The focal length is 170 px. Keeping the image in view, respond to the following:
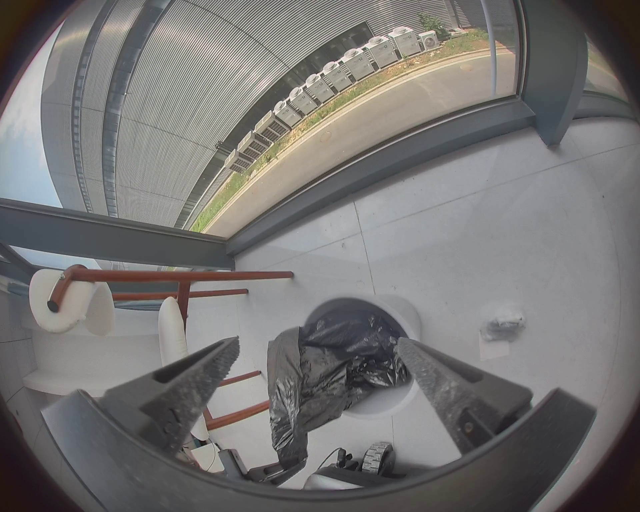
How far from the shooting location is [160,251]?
64.5 cm

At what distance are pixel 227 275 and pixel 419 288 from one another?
1.710ft

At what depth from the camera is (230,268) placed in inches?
37.14

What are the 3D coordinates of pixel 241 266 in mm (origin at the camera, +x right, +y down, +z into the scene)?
(-429, 47, 912)

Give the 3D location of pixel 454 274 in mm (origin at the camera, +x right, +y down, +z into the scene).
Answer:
(331, 41, 354)

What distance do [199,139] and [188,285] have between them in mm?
389

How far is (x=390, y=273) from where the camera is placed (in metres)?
0.46

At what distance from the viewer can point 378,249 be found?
0.48 metres

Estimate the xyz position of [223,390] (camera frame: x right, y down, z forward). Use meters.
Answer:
(-0.737, 1.022, 1.015)

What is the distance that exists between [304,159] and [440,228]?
433 mm

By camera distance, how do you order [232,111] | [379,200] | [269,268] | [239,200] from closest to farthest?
[232,111]
[379,200]
[239,200]
[269,268]

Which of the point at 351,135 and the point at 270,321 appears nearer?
the point at 351,135

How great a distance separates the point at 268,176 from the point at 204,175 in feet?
0.75

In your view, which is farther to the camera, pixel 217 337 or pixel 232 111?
pixel 217 337

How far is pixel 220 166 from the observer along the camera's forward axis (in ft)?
1.56

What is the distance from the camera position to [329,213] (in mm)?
600

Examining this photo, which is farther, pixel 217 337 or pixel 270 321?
pixel 217 337

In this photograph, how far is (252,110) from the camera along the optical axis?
334 millimetres

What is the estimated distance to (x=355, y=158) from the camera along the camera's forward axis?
0.49m

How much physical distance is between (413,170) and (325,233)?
348 millimetres

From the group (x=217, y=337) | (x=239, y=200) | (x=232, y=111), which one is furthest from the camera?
(x=217, y=337)

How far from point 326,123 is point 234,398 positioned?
5.024 feet

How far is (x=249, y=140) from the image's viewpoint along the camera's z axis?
0.39 metres
